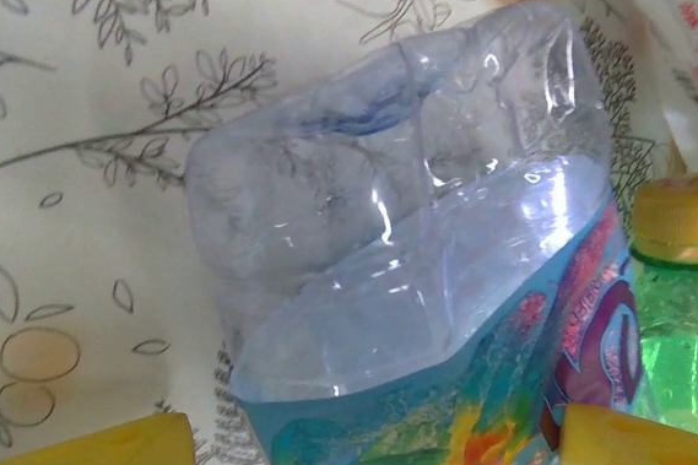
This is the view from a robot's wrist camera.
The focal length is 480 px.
### Quick sanity check: is the green bottle seen at column 692, row 220 closer than 0.2 metres to the end effector tips?
A. Yes
B. No
A

